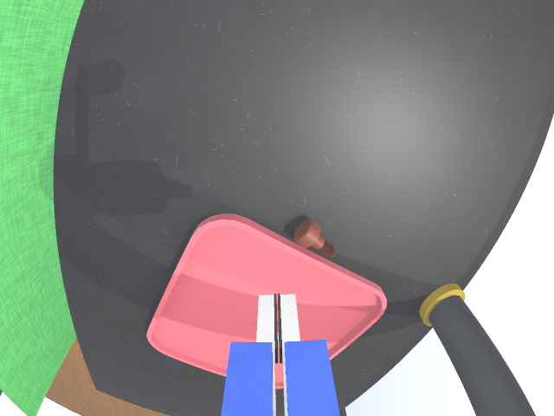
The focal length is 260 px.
> Can you tell me whether the tray at [234, 288] or the bolt at [312, 237] is closer to the camera? Answer in a sentence.
The nearer to the camera, of the tray at [234, 288] and the bolt at [312, 237], is the bolt.
> For the surface at [468, 381] and the surface at [504, 172], which is farther from the camera? Answer in a sentence.
Comparing how far the surface at [468, 381] and the surface at [504, 172] are from the camera, the farther is the surface at [504, 172].
> What distance separates the surface at [504, 172] from the tray at [234, 288], in centimetres? Reply in plain English.
Straight-line distance, the surface at [504, 172] to the tray at [234, 288]: 43.6 cm.
> What's the camera's distance to the surface at [66, 126], in centimetres? Answer in a sentence.
The distance from the camera to the surface at [66, 126] comes out to 24.4 cm.
> What's the distance from my viewpoint to the surface at [237, 10], in centimetres? Answer in a sentence.
From the viewpoint of this photo, the surface at [237, 10] is 21.0 cm away.
> Is the separation between the surface at [312, 162] and the camera under 20 cm? (Y/N)
N
